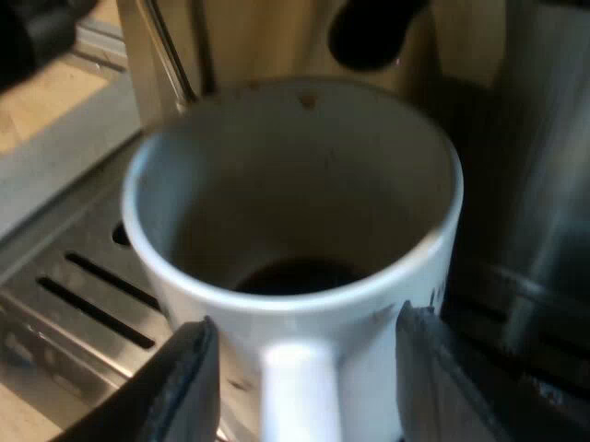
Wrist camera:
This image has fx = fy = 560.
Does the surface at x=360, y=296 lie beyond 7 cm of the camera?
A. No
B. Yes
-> B.
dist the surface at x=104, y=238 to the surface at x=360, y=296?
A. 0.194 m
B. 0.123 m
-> A.
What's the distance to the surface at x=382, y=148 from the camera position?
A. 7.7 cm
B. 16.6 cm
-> B.
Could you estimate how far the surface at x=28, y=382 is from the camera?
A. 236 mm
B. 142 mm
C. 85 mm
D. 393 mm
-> A.
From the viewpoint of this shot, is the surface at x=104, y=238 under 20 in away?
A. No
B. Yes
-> B.
